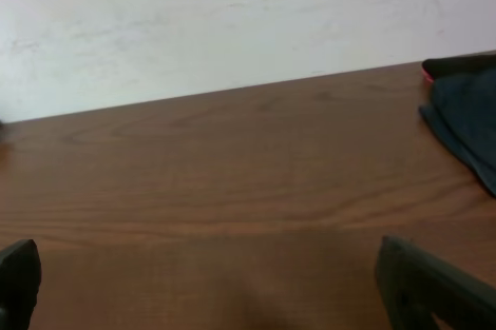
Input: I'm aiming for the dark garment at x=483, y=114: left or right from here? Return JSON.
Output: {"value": "right"}
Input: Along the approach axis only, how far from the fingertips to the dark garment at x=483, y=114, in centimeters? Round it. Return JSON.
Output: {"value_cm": 29}
